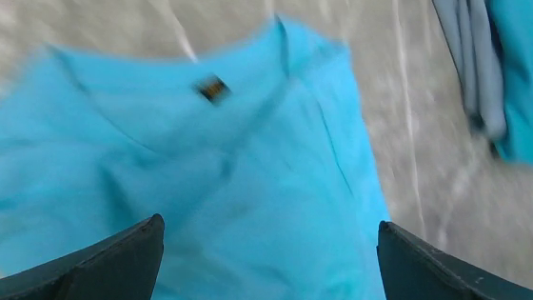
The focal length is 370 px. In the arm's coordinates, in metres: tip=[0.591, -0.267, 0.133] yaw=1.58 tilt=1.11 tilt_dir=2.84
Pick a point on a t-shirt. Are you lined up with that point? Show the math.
T-shirt: pixel (242, 143)
Spot straight below the gripper: (188, 229)
Error right in the image: about 0.038 m
Error up in the image: about 0.063 m
Image right, in the arm's axes = (cos(yaw), sin(yaw)) = (cos(1.58), sin(1.58)) = (-0.009, 1.000)
Image up, in the arm's axes = (-sin(yaw), cos(yaw)) = (-1.000, -0.009)
Move = error right * image right + error up * image up = 0.038 * (-0.009, 1.000) + 0.063 * (-1.000, -0.009) = (-0.063, 0.037) m
Goal = tip + move = (0.591, -0.267) + (-0.063, 0.037) = (0.528, -0.230) m
Length of the move = sqrt((-0.063)^2 + 0.037^2) = 0.073 m
Lined up (within 0.02 m)? 0.073 >= 0.02, so no
